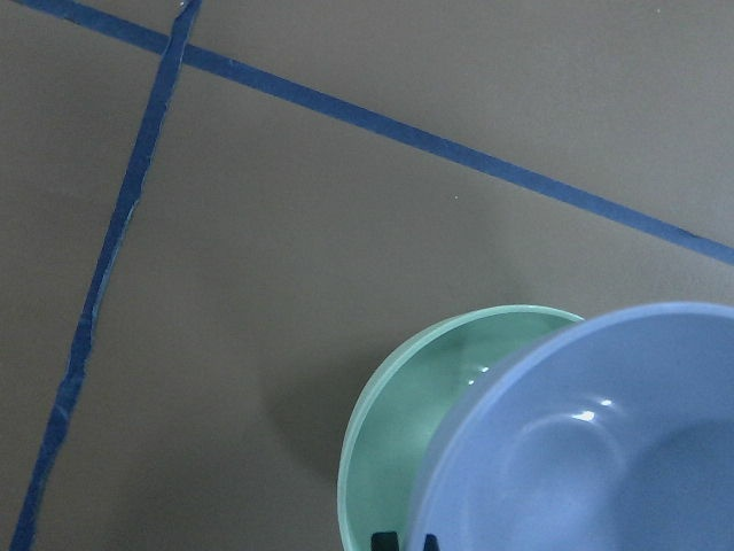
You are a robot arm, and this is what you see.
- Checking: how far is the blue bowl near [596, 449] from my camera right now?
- ~21.2 cm
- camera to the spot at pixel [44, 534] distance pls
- ~24.7 cm
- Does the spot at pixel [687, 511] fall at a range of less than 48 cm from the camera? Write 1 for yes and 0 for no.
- 1
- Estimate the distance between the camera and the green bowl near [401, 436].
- ~25.5 cm
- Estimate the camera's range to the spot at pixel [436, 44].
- ~27.4 cm
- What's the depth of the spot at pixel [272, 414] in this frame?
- ~26.6 cm
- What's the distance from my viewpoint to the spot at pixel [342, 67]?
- ~26.4 cm
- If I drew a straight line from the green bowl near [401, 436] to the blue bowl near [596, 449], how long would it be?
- ~8.6 cm
